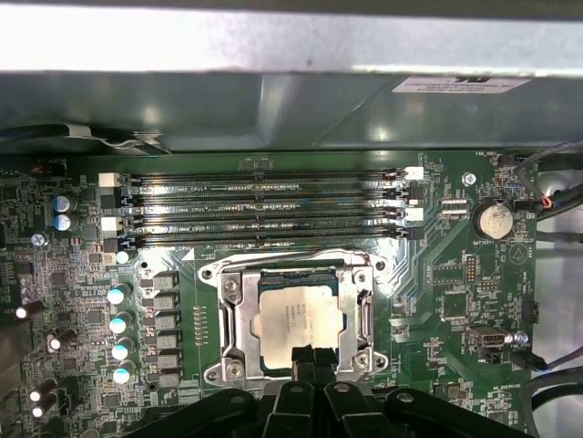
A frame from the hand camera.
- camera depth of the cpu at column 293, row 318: 19.2 cm
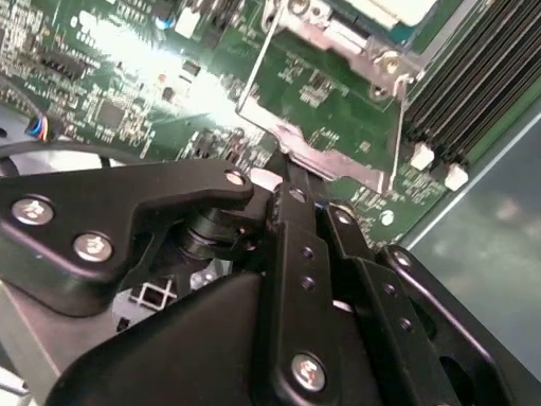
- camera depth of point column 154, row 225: 9.2 cm
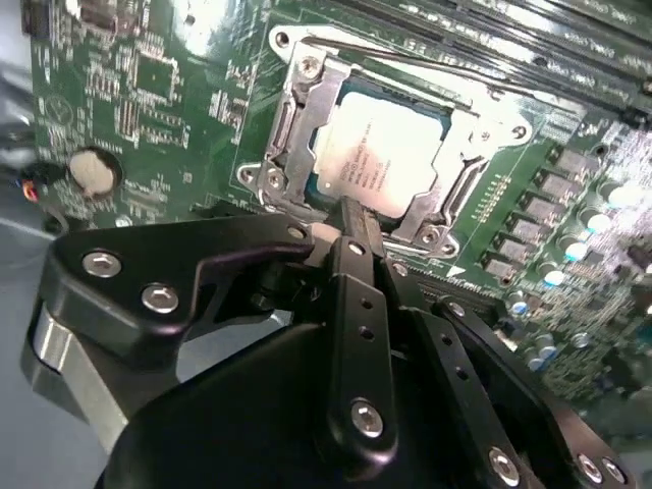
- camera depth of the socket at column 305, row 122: 15.5 cm
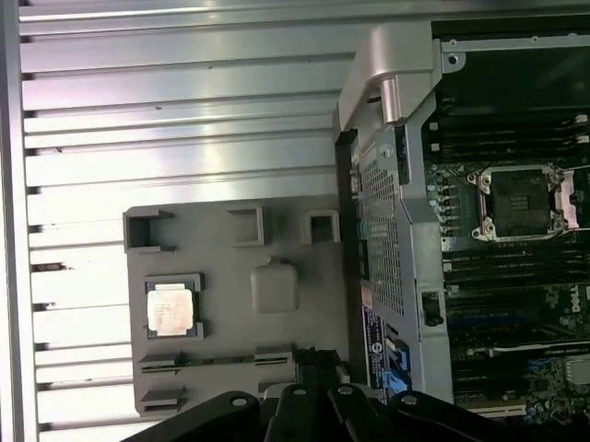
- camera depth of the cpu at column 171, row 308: 34.8 cm
